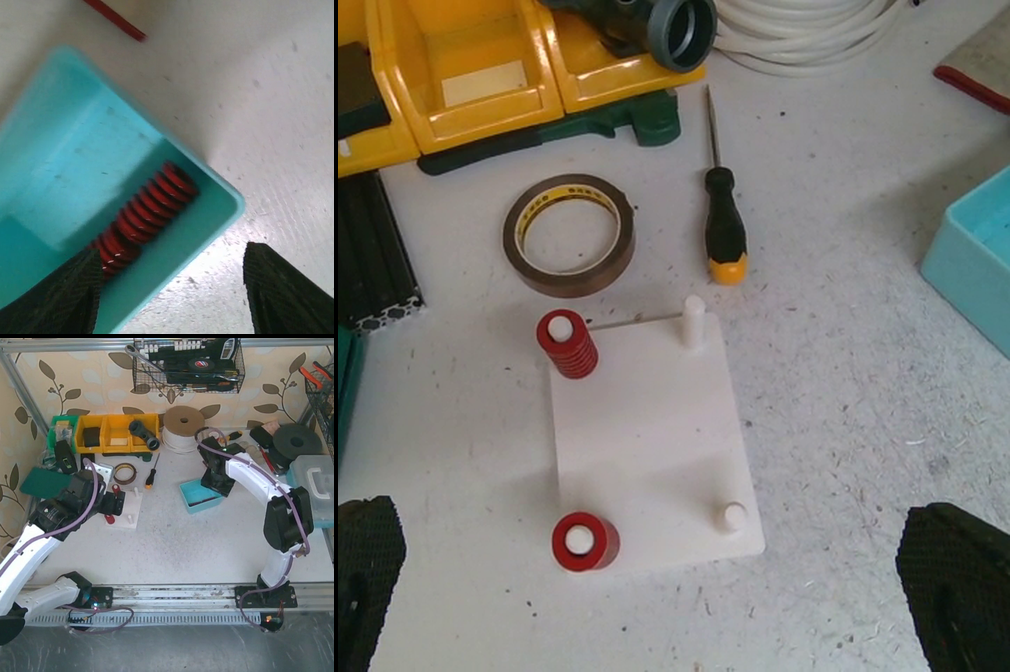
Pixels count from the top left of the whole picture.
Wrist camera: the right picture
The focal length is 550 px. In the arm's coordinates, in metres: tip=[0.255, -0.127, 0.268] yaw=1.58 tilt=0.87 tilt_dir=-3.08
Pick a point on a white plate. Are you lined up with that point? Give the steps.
White plate: at (650, 436)
Spot straight below the gripper: (687, 571)
Gap right in the image ≈ -0.021 m
Gap up in the image ≈ 0.080 m
Image right, in the arm's axes = (cos(yaw), sin(yaw)) = (cos(1.58), sin(1.58)) = (-0.009, 1.000)
Image up, in the arm's axes = (-sin(yaw), cos(yaw)) = (-1.000, -0.009)
Move = gap right · image right + gap up · image up = -0.021 · (-0.009, 1.000) + 0.080 · (-1.000, -0.009) = (-0.080, -0.022) m
Goal = tip + move = (0.255, -0.127) + (-0.080, -0.022) = (0.175, -0.149) m
Length of the move = √((-0.080)² + (-0.022)²) = 0.083 m
Lined up (within 0.02 m)? 0.083 ≥ 0.02, so no
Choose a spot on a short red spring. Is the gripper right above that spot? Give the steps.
Short red spring: at (583, 544)
Spot straight below the gripper: (687, 571)
Gap right in the image ≈ -0.051 m
Gap up in the image ≈ 0.011 m
Image right, in the arm's axes = (cos(yaw), sin(yaw)) = (cos(1.58), sin(1.58)) = (-0.009, 1.000)
Image up, in the arm's axes = (-sin(yaw), cos(yaw)) = (-1.000, -0.009)
Move = gap right · image right + gap up · image up = -0.051 · (-0.009, 1.000) + 0.011 · (-1.000, -0.009) = (-0.011, -0.051) m
Goal = tip + move = (0.255, -0.127) + (-0.011, -0.051) = (0.244, -0.178) m
Length of the move = √((-0.011)² + (-0.051)²) = 0.052 m
Lined up (within 0.02 m)? 0.052 ≥ 0.02, so no
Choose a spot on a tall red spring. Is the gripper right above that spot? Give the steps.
Tall red spring: at (568, 345)
Spot straight below the gripper: (687, 571)
Gap right in the image ≈ -0.066 m
Gap up in the image ≈ 0.123 m
Image right, in the arm's axes = (cos(yaw), sin(yaw)) = (cos(1.58), sin(1.58)) = (-0.009, 1.000)
Image up, in the arm's axes = (-sin(yaw), cos(yaw)) = (-1.000, -0.009)
Move = gap right · image right + gap up · image up = -0.066 · (-0.009, 1.000) + 0.123 · (-1.000, -0.009) = (-0.122, -0.067) m
Goal = tip + move = (0.255, -0.127) + (-0.122, -0.067) = (0.133, -0.194) m
Length of the move = √((-0.122)² + (-0.067)²) = 0.139 m
Lined up (within 0.02 m)? 0.139 ≥ 0.02, so no
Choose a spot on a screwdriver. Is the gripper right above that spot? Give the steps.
Screwdriver: at (722, 238)
Spot straight below the gripper: (687, 571)
Gap right in the image ≈ 0.031 m
Gap up in the image ≈ 0.217 m
Image right, in the arm's axes = (cos(yaw), sin(yaw)) = (cos(1.58), sin(1.58)) = (-0.009, 1.000)
Image up, in the arm's axes = (-sin(yaw), cos(yaw)) = (-1.000, -0.009)
Move = gap right · image right + gap up · image up = 0.031 · (-0.009, 1.000) + 0.217 · (-1.000, -0.009) = (-0.217, 0.029) m
Goal = tip + move = (0.255, -0.127) + (-0.217, 0.029) = (0.038, -0.098) m
Length of the move = √((-0.217)² + 0.029²) = 0.219 m
Lined up (within 0.02 m)? 0.219 ≥ 0.02, so no
